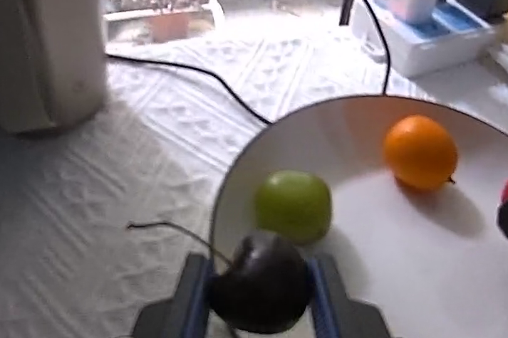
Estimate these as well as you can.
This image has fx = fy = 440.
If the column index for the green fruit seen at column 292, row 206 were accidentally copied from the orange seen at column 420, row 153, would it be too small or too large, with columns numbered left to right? too large
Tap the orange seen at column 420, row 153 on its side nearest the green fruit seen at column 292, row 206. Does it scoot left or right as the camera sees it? right
